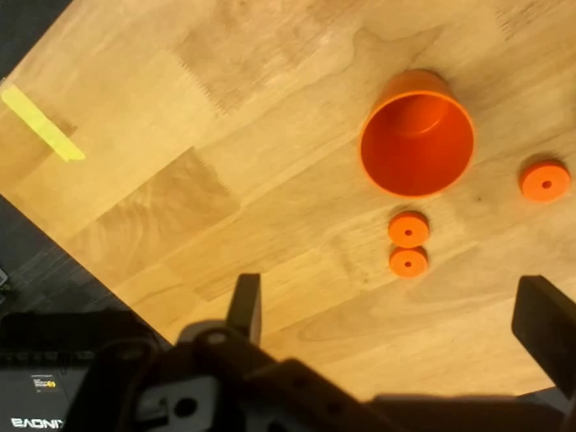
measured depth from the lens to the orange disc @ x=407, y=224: 44 centimetres.
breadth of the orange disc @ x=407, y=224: 4 centimetres.
